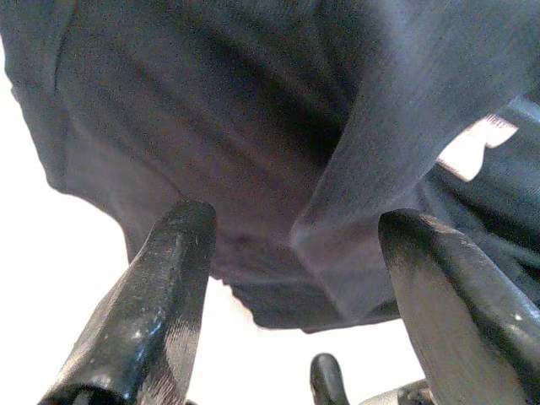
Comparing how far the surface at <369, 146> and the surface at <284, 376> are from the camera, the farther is the surface at <284, 376>.
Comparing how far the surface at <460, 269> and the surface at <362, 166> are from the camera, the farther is the surface at <362, 166>.
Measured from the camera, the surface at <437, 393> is 0.07 meters away.
